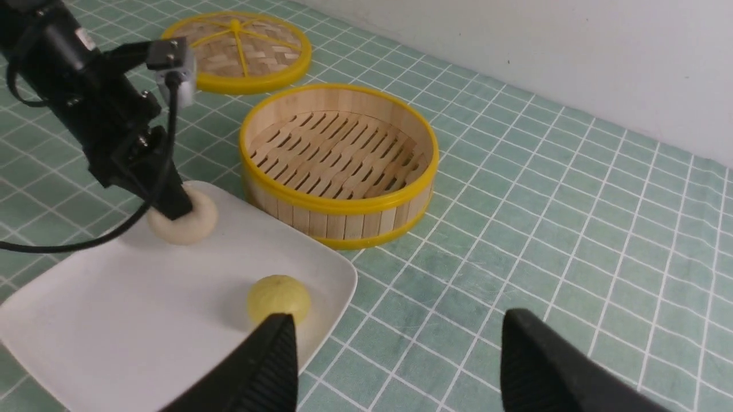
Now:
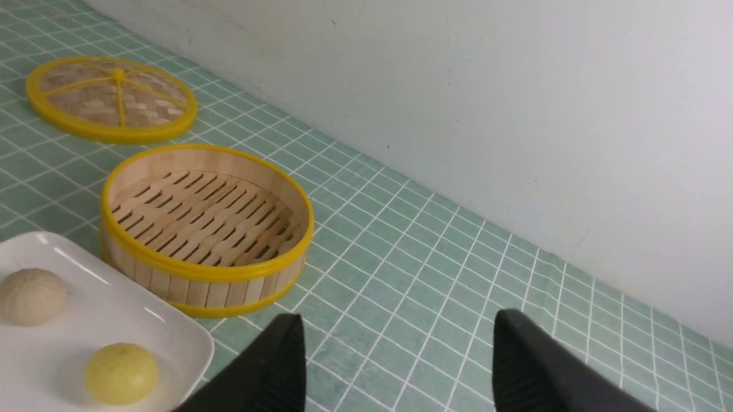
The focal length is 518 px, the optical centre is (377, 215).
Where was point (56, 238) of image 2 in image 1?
[206, 186]
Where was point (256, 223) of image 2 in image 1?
[381, 156]
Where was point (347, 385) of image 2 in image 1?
[489, 308]
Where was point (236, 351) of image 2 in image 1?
[378, 280]
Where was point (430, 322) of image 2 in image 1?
[573, 243]
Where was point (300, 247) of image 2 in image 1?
[427, 176]
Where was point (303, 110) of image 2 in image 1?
[414, 37]
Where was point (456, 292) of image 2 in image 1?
[599, 210]
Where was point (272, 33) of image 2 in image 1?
out of view
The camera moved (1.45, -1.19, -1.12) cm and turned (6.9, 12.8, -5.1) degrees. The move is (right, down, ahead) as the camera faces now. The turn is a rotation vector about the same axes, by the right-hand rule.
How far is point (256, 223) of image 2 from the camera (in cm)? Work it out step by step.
In image 1: (381, 156)
Lens distortion: small
Corrected for the turn = (381, 156) rotated by (-6.9, -12.8, 5.1) degrees = (266, 214)
Disparity in x = 266 − 256 = 10 px
Pixels from centre = 266 − 377 = -111 px
Depth = (focal length × move right − pixels from centre × move ahead) / disparity = (518 × 1.45 − (-111) × (-1.12)) / 10 = (751.1 − 124.32) / 10 = 626.78 / 10 = 62.7 cm
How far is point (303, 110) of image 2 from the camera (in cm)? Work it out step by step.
In image 1: (414, 37)
Lens distortion: small
Corrected for the turn = (414, 37) rotated by (-6.9, -12.8, 5.1) degrees = (311, 102)
Disparity in x = 311 − 303 = 8 px, too small to triangulate
Depth ≈ 92.6 cm
